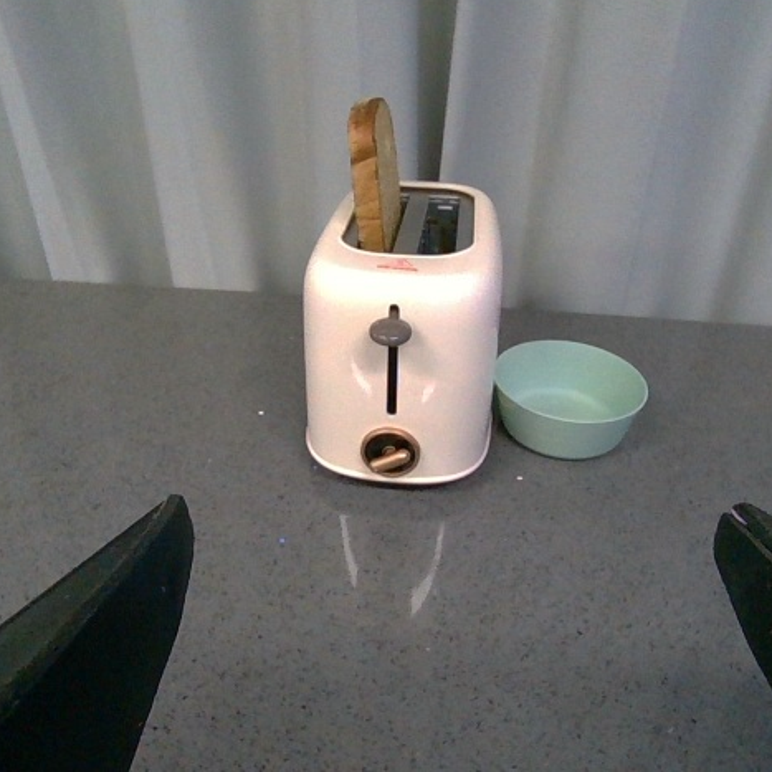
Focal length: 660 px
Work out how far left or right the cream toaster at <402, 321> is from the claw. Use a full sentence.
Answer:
The side offset from the fingertips to the cream toaster at <402, 321> works out to 0.1 cm left.
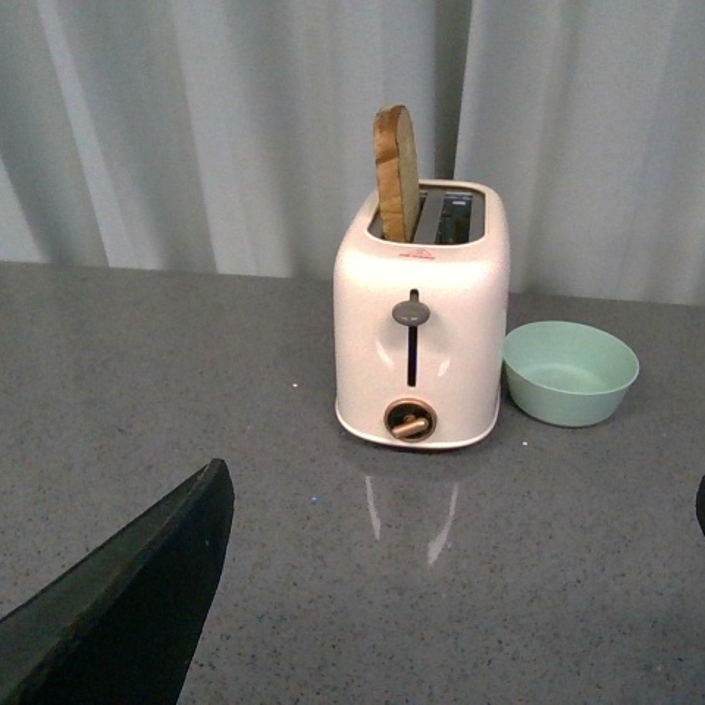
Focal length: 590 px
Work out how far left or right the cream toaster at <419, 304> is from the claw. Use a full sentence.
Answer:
The side offset from the fingertips to the cream toaster at <419, 304> works out to 0.1 cm left.
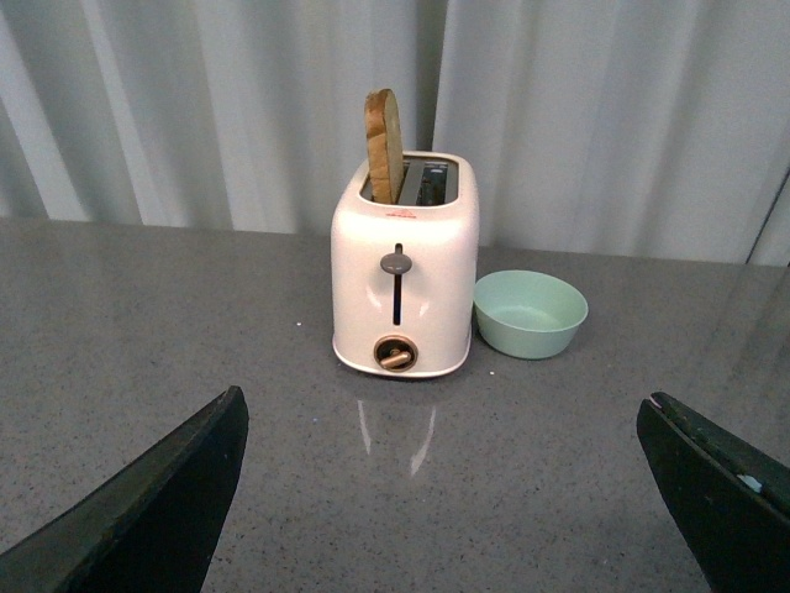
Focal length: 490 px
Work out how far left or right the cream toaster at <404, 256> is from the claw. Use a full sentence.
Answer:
The side offset from the fingertips to the cream toaster at <404, 256> works out to 0.1 cm left.
